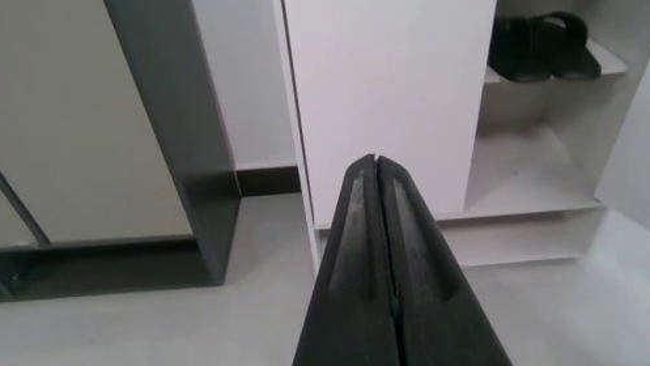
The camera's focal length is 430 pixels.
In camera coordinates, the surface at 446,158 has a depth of 60.4 centimeters.
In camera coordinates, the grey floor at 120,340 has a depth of 70.3 centimeters.
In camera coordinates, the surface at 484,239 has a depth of 75.8 centimeters.
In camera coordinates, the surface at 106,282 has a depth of 77.0 centimeters.
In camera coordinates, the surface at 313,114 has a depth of 55.8 centimeters.
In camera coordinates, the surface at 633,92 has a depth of 56.9 centimeters.
